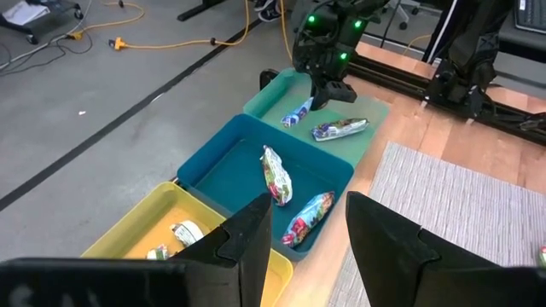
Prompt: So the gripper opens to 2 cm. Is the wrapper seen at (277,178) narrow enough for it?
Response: No.

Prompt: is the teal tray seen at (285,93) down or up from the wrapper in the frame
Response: Up.

